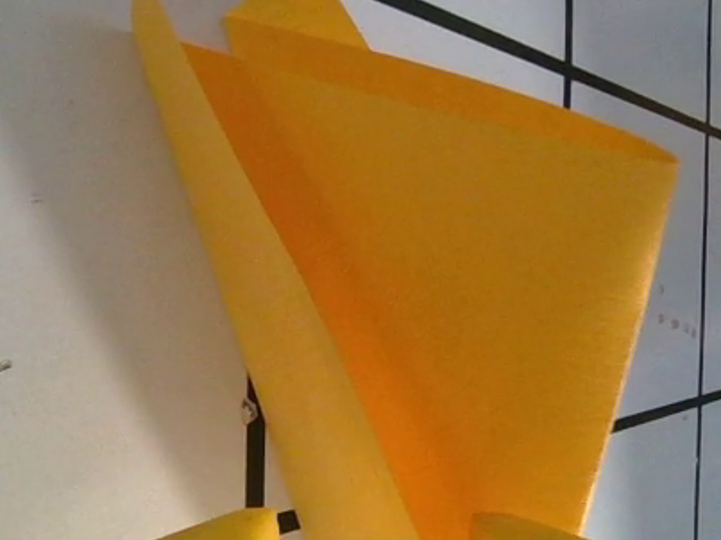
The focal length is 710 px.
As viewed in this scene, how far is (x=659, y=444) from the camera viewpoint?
235 millimetres

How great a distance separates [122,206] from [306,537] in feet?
0.214

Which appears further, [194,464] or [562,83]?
[562,83]

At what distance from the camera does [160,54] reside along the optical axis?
0.101 m

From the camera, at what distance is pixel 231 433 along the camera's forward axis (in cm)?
11.7

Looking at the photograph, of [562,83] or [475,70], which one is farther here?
[562,83]

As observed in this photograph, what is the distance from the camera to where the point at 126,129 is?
0.104 metres

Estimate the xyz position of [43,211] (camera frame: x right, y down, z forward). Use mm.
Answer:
(-43, -8, 96)

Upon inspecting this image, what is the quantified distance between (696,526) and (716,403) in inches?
1.85

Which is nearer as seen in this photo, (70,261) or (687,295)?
(70,261)

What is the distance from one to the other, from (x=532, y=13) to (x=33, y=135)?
129 mm

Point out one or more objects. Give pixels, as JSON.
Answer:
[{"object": "paper", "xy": [473, 303]}]

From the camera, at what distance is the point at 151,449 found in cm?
10.7

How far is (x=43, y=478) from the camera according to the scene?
0.314ft

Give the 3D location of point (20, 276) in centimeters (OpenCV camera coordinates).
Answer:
(-4.5, 0.1, 9.4)

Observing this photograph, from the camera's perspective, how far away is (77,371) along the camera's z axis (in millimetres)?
99

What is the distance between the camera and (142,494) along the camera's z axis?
0.106 metres
